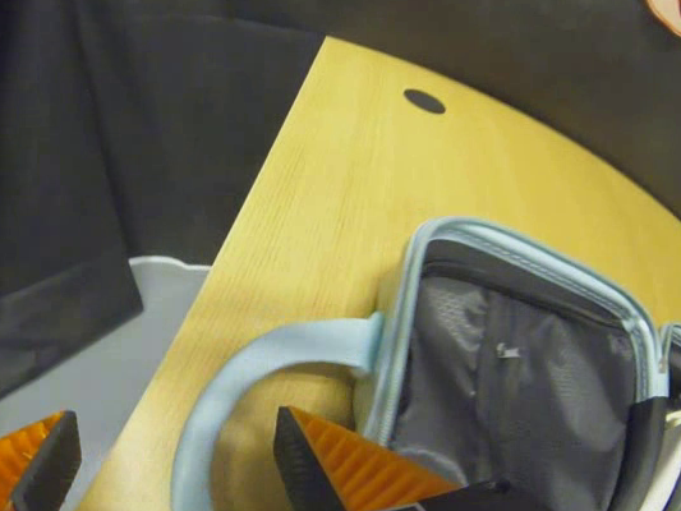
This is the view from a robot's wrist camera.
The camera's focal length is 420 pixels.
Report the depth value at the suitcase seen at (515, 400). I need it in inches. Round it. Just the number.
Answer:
8
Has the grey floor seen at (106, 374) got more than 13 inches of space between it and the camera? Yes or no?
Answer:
yes
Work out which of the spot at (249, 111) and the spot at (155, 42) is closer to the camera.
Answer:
spot at (155, 42)
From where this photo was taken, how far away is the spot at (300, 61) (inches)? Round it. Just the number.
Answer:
21
